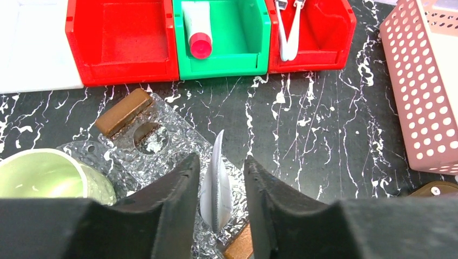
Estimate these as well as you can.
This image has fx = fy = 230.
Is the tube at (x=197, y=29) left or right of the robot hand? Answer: left
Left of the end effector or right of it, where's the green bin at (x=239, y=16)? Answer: right
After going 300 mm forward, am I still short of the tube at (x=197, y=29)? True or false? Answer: false
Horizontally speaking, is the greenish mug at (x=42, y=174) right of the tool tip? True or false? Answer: false
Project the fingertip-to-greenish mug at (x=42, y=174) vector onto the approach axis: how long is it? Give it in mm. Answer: 25 mm
